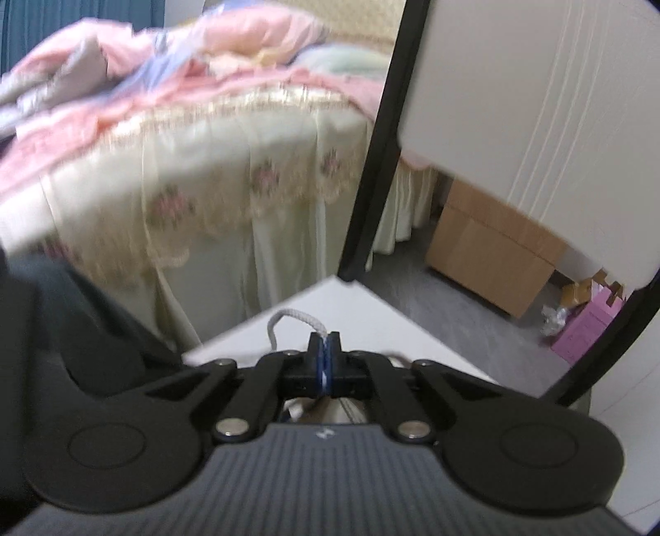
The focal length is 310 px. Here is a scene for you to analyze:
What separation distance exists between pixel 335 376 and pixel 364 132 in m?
0.596

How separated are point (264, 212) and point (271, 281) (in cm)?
12.5

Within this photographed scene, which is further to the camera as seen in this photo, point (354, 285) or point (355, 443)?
point (354, 285)

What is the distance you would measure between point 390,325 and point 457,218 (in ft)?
2.150

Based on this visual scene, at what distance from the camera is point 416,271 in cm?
107.8

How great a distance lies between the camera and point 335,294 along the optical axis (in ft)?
1.291

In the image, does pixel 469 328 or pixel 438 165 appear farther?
pixel 469 328

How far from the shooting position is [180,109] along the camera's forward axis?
0.394 m

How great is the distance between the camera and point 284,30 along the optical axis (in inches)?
29.92

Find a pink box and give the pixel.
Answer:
(586, 330)

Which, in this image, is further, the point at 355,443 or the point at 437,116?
the point at 437,116

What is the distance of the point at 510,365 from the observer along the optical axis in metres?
0.798

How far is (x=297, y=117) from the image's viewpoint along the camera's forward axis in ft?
1.557

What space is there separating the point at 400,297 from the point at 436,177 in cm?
44.7

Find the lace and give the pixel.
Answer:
(295, 316)

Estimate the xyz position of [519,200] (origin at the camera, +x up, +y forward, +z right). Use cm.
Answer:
(5.9, 23.2, 17.6)

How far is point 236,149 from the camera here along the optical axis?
0.394m

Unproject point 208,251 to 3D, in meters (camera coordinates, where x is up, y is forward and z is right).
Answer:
(0.021, 0.422, -0.164)

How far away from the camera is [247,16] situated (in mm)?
715
